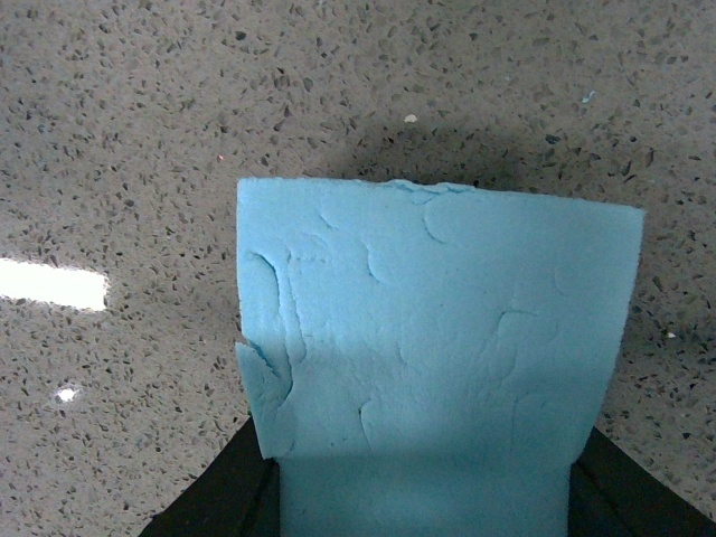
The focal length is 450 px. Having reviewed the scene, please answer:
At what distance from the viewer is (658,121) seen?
0.368 feet

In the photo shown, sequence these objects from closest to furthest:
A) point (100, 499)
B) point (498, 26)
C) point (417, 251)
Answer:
point (417, 251)
point (498, 26)
point (100, 499)

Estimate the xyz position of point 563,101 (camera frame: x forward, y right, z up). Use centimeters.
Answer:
(11.5, 5.3, 4.5)

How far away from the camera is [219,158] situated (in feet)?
0.434

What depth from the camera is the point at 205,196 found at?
13.5 cm

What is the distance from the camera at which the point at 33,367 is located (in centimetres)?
15.4

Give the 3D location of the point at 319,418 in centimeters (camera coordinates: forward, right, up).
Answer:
(6.9, -0.6, -2.3)

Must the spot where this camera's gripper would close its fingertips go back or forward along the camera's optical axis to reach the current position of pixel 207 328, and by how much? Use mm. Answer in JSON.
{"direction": "forward", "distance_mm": 41}

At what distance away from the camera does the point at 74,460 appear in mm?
157

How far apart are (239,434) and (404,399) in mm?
28

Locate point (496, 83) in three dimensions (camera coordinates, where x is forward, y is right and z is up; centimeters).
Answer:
(11.7, 3.6, 5.0)

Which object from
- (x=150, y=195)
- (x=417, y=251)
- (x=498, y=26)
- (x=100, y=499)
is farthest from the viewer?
(x=100, y=499)

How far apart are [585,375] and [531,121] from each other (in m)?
0.076

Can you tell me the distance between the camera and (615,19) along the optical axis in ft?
0.363

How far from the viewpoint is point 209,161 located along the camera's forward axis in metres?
0.133

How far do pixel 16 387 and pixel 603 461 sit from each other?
182mm

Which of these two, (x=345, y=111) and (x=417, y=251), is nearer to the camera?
(x=417, y=251)

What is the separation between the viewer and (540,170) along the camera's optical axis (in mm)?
118

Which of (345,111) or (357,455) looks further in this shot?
(345,111)

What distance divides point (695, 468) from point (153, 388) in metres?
0.165

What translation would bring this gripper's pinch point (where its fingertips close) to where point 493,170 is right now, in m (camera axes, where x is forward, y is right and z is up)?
(0.020, 0.029, 0.050)

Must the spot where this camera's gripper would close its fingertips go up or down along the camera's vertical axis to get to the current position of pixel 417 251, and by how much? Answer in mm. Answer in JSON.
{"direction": "up", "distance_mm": 26}

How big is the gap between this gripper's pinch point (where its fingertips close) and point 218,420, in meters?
0.074

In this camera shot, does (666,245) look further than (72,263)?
No

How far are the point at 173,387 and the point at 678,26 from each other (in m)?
0.175

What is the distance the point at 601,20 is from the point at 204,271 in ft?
0.423

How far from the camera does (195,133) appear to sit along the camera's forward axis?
132mm
